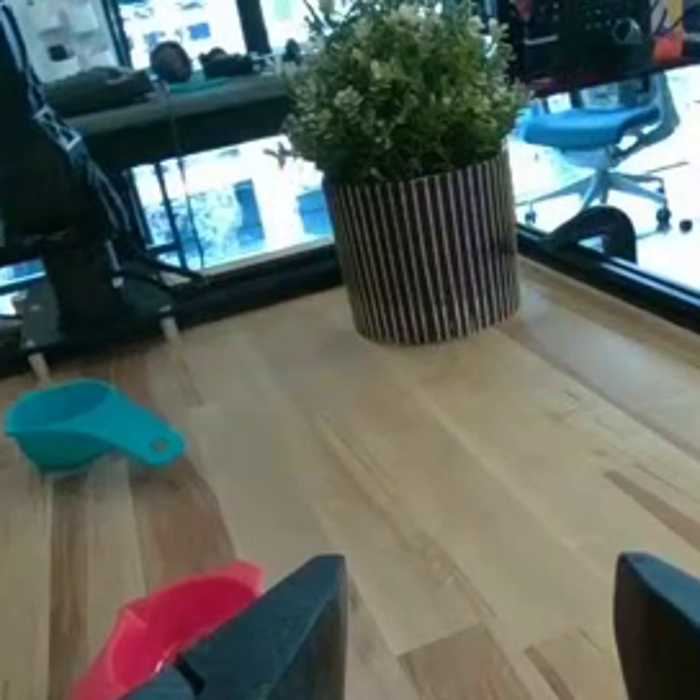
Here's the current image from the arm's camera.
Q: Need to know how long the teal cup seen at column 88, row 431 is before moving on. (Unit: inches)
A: 4 inches
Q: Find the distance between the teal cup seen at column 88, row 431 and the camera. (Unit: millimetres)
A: 483 millimetres
